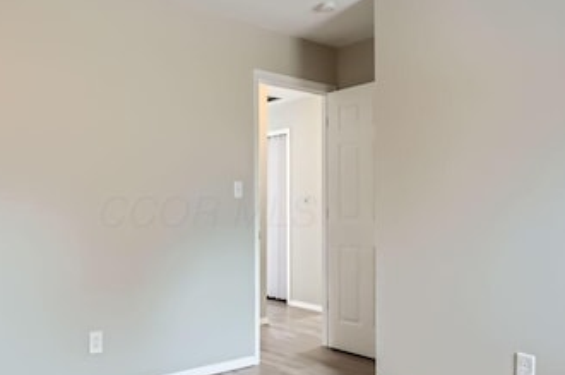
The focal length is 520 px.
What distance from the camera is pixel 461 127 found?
117 inches

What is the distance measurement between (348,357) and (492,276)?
5.21 ft

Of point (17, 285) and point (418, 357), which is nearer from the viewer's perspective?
point (17, 285)

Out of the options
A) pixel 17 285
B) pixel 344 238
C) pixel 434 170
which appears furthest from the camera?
pixel 344 238

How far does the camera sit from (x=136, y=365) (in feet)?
10.1

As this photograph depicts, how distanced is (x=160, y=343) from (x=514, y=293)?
2.03m

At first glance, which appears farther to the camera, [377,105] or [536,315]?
[377,105]

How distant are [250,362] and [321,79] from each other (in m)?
2.31

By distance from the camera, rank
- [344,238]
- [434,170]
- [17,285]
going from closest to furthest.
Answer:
[17,285] → [434,170] → [344,238]

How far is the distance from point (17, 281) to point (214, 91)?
71.1 inches

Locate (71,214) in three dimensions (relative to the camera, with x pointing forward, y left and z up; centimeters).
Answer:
(282, 121, -16)

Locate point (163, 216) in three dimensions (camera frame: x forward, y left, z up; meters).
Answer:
(3.25, 0.77, -0.19)

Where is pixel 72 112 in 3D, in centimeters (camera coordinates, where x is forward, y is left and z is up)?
(285, 121, 43)

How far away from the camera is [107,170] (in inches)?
118

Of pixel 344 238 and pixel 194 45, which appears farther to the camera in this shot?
pixel 344 238

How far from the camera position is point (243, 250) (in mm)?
3721

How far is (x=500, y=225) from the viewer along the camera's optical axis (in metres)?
2.82

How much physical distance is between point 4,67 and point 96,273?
1.25 metres

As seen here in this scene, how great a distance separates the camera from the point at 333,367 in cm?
376

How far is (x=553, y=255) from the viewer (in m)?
2.64

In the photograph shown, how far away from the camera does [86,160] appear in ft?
9.51

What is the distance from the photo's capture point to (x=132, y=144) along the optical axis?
3116 mm

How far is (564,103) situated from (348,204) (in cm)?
185
